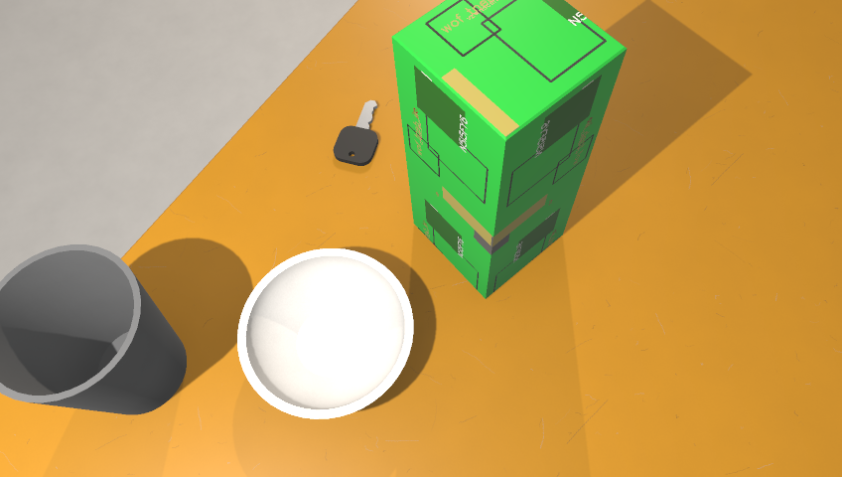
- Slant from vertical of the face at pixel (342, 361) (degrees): 90
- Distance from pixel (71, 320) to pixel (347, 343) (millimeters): 140
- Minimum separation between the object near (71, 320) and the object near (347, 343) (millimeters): 32
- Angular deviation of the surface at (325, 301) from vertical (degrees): 58
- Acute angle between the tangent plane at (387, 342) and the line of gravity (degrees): 50
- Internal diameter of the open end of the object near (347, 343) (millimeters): 82
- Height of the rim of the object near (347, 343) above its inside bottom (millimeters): 22
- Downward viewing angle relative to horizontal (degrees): 65
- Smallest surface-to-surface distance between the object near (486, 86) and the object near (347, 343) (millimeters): 34
